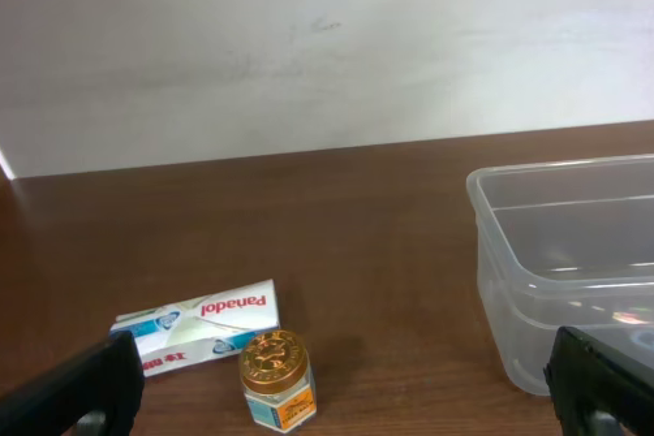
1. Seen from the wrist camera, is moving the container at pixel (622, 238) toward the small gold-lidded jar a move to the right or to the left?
left
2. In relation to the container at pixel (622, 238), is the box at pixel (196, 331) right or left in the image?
left
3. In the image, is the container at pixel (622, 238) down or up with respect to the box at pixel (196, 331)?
up
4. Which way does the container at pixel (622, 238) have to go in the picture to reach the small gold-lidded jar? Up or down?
down
